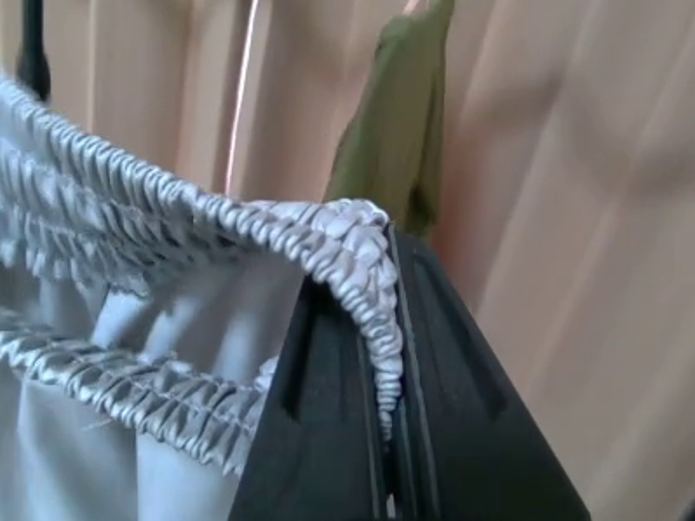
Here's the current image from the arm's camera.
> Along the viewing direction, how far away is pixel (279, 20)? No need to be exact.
24 inches
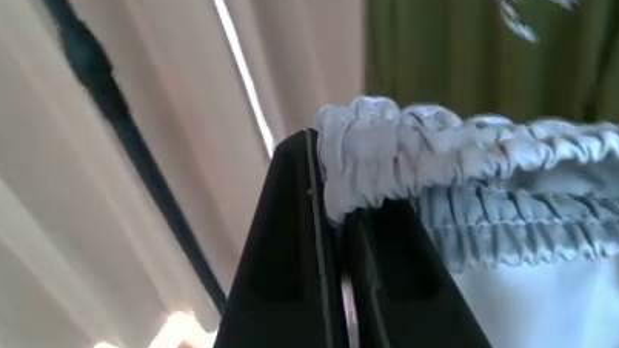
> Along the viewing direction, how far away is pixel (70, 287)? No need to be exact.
35 inches
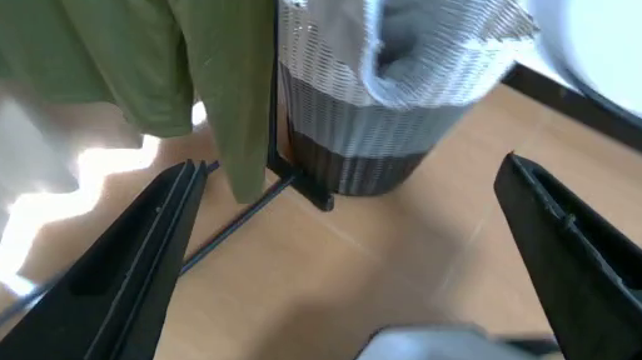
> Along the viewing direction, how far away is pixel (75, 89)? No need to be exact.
20 inches
